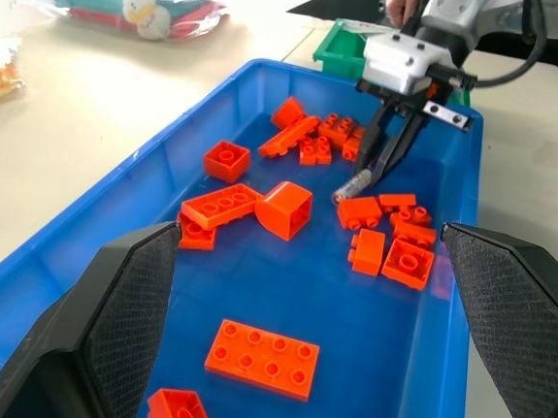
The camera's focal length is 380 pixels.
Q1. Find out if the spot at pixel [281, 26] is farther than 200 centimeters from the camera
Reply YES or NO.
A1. NO

